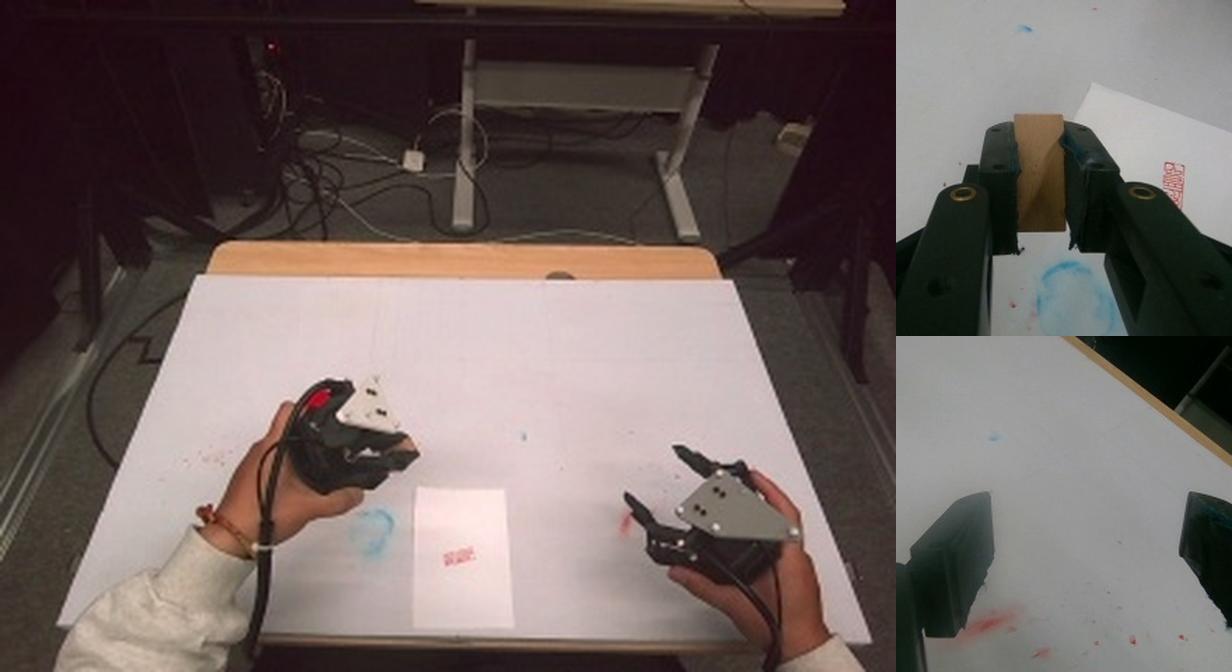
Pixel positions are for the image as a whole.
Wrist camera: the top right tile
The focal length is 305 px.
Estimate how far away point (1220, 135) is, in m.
0.206
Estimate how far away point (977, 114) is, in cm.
22.6
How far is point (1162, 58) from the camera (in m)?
0.229
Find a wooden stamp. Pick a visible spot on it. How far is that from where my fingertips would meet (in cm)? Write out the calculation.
Where the fingertips would meet: pixel (1034, 155), depth ≈ 10.8 cm
Wooden stamp: pixel (1041, 173), depth ≈ 10.3 cm
Ahead = object depth - fingertip depth = 10.3 - 10.8 = -0.5 cm
Right of the fingertips ≈ 0.2 cm
Down from the fingertips ≈ 0.6 cm
Total distance = sqrt(ahead^2 + right^2 + down^2) = sqrt((-0.5)^2 + 0.2^2 + 0.6^2) = 0.8 cm
